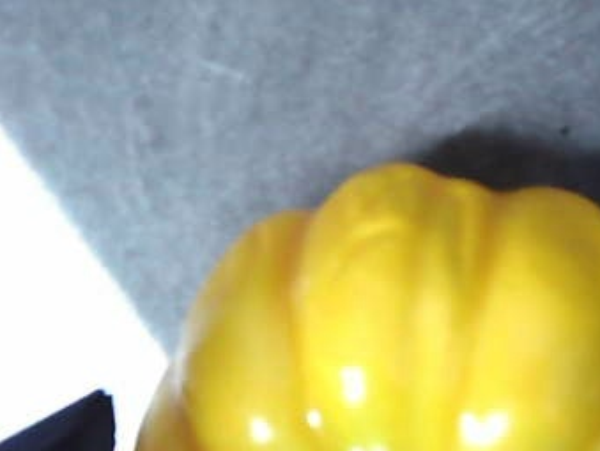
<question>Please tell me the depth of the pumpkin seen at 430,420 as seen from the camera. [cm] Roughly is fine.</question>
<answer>Around 9cm</answer>
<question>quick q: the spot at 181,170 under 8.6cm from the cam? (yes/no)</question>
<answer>No</answer>
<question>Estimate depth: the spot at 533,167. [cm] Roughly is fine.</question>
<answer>Around 13cm</answer>
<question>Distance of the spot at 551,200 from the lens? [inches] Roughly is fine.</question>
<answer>Around 4in</answer>
